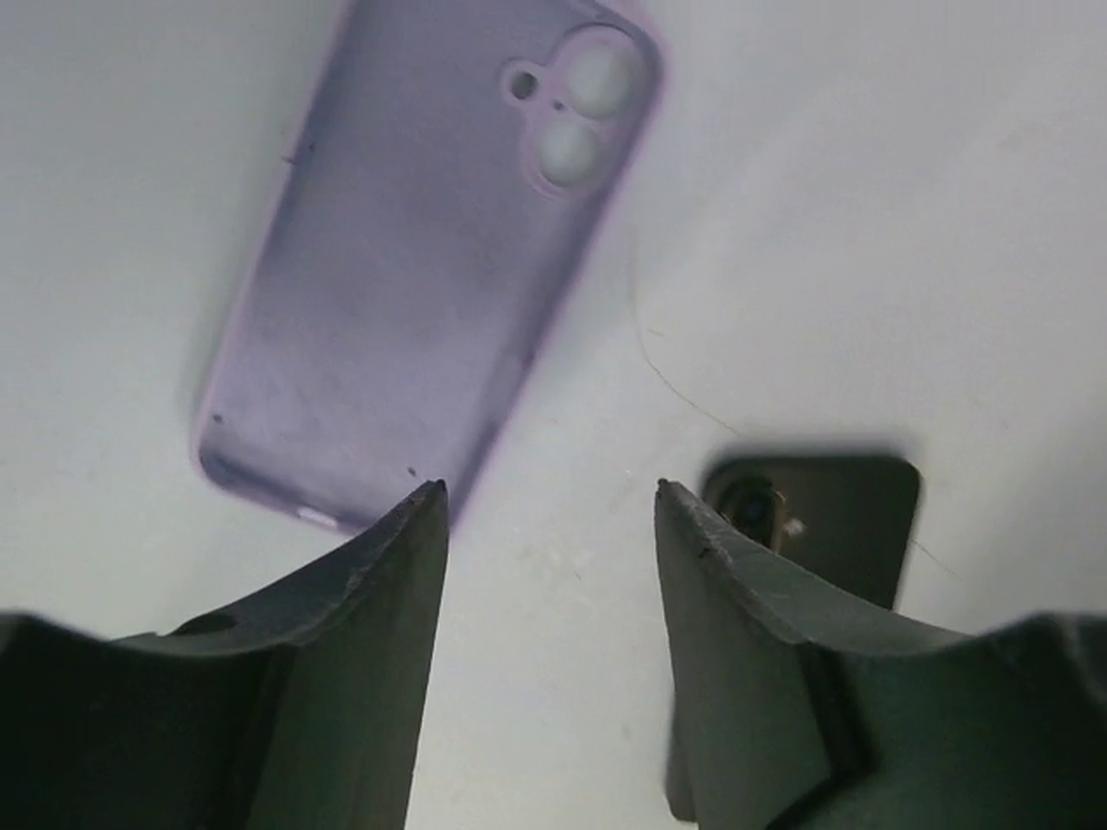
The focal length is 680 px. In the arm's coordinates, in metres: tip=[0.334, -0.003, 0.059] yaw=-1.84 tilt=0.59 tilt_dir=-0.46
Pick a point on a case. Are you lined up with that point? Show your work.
Case: pixel (424, 260)
Where the gripper would land: (529, 422)
Gap right in the image ≈ -0.026 m
Gap up in the image ≈ 0.047 m
Image right, in the arm's axes = (cos(yaw), sin(yaw)) = (cos(-1.84), sin(-1.84)) = (-0.266, -0.964)
Image up, in the arm's axes = (-sin(yaw), cos(yaw)) = (0.964, -0.266)
Move = gap right × image right + gap up × image up = -0.026 × (-0.266, -0.964) + 0.047 × (0.964, -0.266) = (0.052, 0.013) m
Target = tip + move = (0.334, -0.003) + (0.052, 0.013) = (0.386, 0.010) m
Length of the move = √(0.052² + 0.013²) = 0.054 m
Lined up (within 0.02 m)? 0.054 ≥ 0.02, so no
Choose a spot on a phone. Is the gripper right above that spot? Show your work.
Phone: pixel (831, 512)
Where the gripper would land: (529, 422)
Gap right in the image ≈ 0.093 m
Gap up in the image ≈ -0.031 m
Image right, in the arm's axes = (cos(yaw), sin(yaw)) = (cos(-1.84), sin(-1.84)) = (-0.266, -0.964)
Image up, in the arm's axes = (-sin(yaw), cos(yaw)) = (0.964, -0.266)
Move = gap right × image right + gap up × image up = 0.093 × (-0.266, -0.964) + (-0.031) × (0.964, -0.266) = (-0.055, -0.081) m
Target = tip + move = (0.334, -0.003) + (-0.055, -0.081) = (0.279, -0.084) m
Length of the move = √((-0.055)² + (-0.081)²) = 0.098 m
Lined up (within 0.02 m)? 0.098 ≥ 0.02, so no
